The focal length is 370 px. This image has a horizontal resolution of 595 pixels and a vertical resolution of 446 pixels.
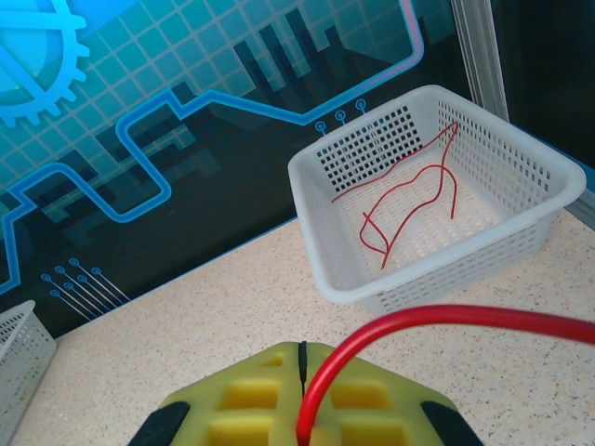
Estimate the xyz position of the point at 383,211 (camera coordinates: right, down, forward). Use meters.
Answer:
(0.129, -0.023, 0.555)

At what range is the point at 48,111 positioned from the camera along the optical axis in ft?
1.784

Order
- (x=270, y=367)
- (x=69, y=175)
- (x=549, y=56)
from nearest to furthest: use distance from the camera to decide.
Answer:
(x=270, y=367)
(x=549, y=56)
(x=69, y=175)

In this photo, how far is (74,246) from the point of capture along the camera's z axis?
0.681m

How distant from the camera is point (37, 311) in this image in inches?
29.91

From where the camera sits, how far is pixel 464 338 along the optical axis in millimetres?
366

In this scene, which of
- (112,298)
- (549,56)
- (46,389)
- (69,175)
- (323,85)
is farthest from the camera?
(112,298)

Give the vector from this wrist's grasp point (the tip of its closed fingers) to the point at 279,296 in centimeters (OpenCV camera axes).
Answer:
(-3.0, 7.0, 44.9)

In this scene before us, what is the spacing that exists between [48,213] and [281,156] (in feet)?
1.389

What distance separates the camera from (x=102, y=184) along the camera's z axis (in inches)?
24.35

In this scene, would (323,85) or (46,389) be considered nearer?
(323,85)

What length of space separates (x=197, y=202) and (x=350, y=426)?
0.634 m

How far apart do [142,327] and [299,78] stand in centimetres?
50.6

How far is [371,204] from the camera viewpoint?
0.580 metres

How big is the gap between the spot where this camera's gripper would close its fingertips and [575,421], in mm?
306

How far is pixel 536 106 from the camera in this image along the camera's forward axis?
0.501 m

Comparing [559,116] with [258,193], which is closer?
[559,116]

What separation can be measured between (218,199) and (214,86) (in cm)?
19.6

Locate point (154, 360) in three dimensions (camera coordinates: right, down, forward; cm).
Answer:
(-22.8, 21.1, 57.2)

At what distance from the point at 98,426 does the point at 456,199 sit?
60.7cm

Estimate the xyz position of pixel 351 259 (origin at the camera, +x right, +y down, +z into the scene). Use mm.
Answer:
(72, 45, 498)

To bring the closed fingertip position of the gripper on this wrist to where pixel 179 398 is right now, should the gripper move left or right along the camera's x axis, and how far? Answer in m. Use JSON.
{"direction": "left", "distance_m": 0.023}

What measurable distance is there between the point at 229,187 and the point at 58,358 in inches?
19.24

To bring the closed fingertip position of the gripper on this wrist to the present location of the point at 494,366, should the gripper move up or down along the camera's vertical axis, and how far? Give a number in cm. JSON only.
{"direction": "down", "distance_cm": 9.5}

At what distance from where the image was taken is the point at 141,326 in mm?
655

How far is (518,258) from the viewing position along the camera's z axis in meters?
0.382

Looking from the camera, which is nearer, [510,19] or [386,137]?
[510,19]
